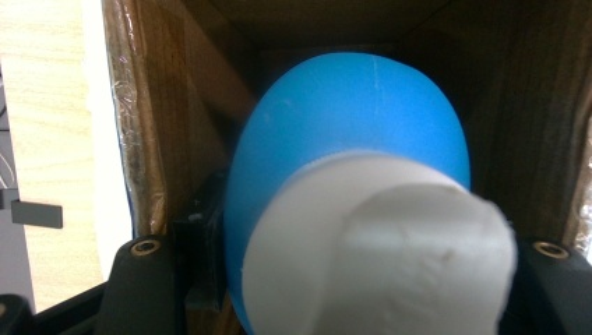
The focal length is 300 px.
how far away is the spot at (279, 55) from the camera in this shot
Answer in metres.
The depth is 0.218 m.
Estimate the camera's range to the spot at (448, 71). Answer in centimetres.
10.5 cm, roughly.
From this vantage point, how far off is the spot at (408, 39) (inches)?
The spot at (408, 39) sits about 6.8 in away.
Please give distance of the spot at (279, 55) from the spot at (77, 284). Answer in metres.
Roughly 0.276 m.
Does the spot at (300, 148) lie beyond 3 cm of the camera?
yes
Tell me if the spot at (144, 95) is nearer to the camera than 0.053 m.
no
